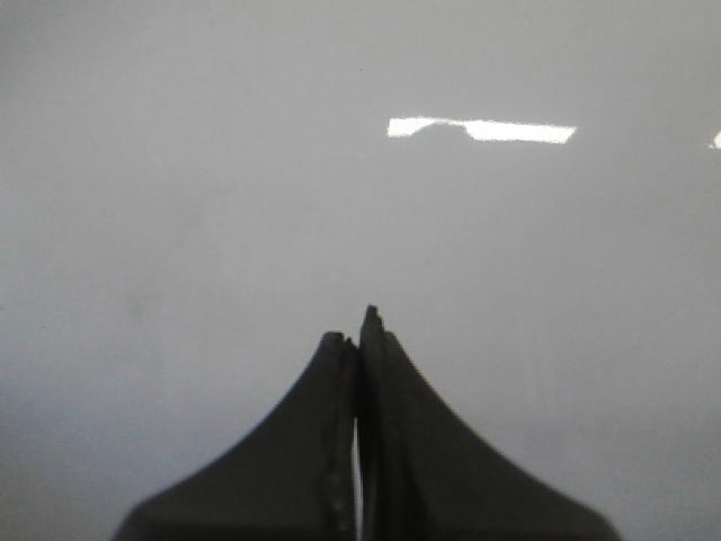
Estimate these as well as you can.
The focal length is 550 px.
Along the viewing direction, how far away is the spot at x=80, y=194?
a) 0.514 m
b) 0.225 m
c) 0.778 m
d) 0.340 m

d) 0.340 m

Let me know whether the spot at x=151, y=44 is farther from the camera than 0.58 m.
a) No
b) Yes

a) No

what's the real distance the spot at x=122, y=59 to the spot at x=80, y=194
a) 0.085 m
b) 0.059 m

a) 0.085 m

Tell me the distance from the viewpoint to the spot at x=578, y=358.
a) 0.362 m
b) 0.610 m

a) 0.362 m

What's the distance between the spot at x=604, y=514 and the spot at x=151, y=44?
a) 0.618 m
b) 1.323 m
c) 0.422 m
d) 0.904 m

c) 0.422 m

